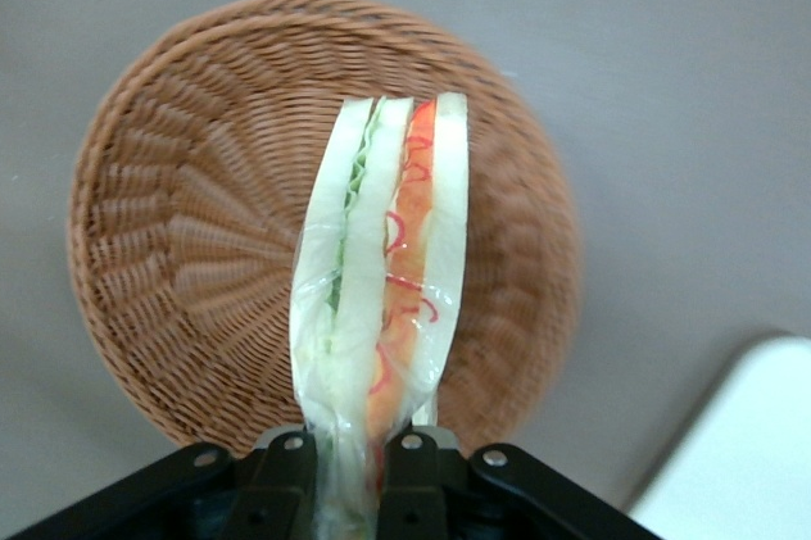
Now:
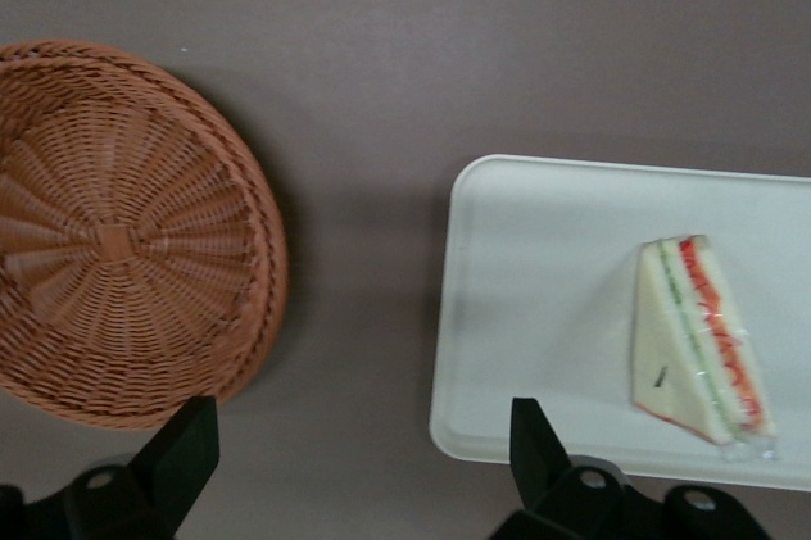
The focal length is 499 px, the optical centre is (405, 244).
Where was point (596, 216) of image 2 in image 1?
out of view
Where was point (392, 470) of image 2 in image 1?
out of view
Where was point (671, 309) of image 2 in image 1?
out of view
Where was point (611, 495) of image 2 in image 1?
on the gripper
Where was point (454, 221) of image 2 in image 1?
[724, 390]
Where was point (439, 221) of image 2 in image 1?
[703, 382]
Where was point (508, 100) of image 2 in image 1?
out of view
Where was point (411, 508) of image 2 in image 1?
out of view
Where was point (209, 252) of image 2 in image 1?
hidden
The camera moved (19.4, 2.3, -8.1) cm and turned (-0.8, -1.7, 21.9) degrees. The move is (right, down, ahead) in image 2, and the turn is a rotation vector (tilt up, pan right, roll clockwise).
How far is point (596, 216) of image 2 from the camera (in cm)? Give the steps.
Same point in image 1: out of view, so can't triangulate
Depth by eye ≈ 38.6 cm
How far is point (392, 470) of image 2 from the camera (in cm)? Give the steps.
Same point in image 1: out of view, so can't triangulate
Depth by eye ≈ 45.5 cm
